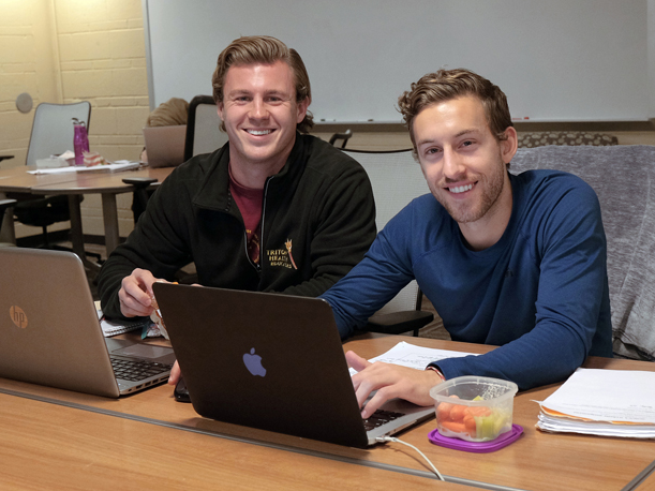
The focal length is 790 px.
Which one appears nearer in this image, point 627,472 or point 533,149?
point 627,472

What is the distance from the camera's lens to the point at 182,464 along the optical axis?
3.38 feet

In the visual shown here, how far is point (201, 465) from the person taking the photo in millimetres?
1026

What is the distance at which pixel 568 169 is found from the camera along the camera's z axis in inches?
78.8

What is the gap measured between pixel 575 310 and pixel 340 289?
49 cm

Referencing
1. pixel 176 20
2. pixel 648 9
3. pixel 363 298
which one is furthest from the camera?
pixel 176 20

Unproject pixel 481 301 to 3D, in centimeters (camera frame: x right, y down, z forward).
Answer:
(30, 11, 154)

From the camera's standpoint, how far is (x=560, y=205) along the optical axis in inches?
56.5

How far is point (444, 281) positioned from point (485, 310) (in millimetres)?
96

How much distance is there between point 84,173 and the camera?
4308 millimetres

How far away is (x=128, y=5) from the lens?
600cm

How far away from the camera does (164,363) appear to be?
1472 millimetres

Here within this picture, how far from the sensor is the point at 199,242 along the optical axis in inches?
76.8

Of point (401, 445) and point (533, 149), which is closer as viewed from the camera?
point (401, 445)

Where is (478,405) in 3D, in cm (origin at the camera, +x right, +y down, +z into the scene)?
(20, 21, 102)

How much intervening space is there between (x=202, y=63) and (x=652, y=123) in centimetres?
315

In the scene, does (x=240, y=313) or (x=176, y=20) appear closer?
(x=240, y=313)

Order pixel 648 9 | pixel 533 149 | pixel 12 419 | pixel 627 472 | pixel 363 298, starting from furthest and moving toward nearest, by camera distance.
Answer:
pixel 648 9 → pixel 533 149 → pixel 363 298 → pixel 12 419 → pixel 627 472

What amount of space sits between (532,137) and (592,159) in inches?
101

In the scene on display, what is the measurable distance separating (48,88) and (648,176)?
5563 millimetres

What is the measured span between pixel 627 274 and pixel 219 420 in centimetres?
111

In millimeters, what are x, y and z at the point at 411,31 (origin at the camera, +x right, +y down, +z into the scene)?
(511, -1305, 4817)

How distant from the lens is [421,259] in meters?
1.58
